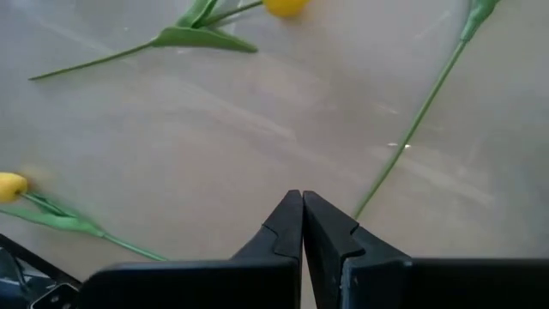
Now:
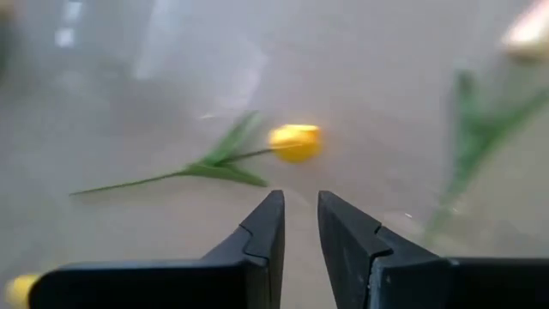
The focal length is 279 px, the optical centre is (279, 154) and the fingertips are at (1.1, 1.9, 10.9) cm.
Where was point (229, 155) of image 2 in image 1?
[210, 13]
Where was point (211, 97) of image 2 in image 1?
out of view
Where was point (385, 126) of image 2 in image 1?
out of view
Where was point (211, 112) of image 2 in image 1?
out of view
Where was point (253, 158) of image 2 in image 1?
[239, 14]
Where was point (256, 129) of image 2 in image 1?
out of view
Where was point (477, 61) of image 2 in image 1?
out of view
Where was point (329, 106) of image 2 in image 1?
out of view
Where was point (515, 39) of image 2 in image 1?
out of view
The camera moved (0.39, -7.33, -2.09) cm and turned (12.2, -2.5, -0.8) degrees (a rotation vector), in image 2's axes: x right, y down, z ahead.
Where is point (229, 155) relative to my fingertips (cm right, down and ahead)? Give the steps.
In image 1: (210, 13)
Lens distortion: small
With the camera's turn undone = (210, 13) rotated by (-12.2, 2.5, 0.8) degrees = (229, 81)
Parallax in y = 81 - 155 = -74 px
Pixels from centre = 81 - 154 = -73 px
Depth = (focal length * move down - pixels from centre * move ahead) / parallax = (279 * (-7.33) - (-73) * (-2.09)) / (-74) = (-2045.07 - 152.57) / (-74) = -2197.64 / (-74) = 29.7 cm
Right of the camera = (x - centre x) * depth / focal length = (229 - 279) * 29.7 / 279 = -5.3 cm
Down from the camera = (y - centre y) * depth / focal length = (155 - 154) * 29.7 / 279 = 0.1 cm
From the fingertips = (right, down, depth) - fingertips = (-5.3, 0.1, 29.7) - (1.1, 1.9, 10.9) = (-6.4, -1.8, 18.8) cm
Between the fingers? no
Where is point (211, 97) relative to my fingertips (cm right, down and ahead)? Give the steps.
In image 1: out of view, so can't triangulate
Estimated depth ≈ 30.6 cm
Right of the camera = (x - centre x) * depth / focal length = (211 - 279) * 30.6 / 279 = -7.5 cm
Down from the camera = (y - centre y) * depth / focal length = (97 - 154) * 30.6 / 279 = -6.3 cm
From the fingertips = (right, down, depth) - fingertips = (-7.5, -6.3, 30.6) - (1.1, 1.9, 10.9) = (-8.6, -8.2, 19.7) cm
Between the fingers? no
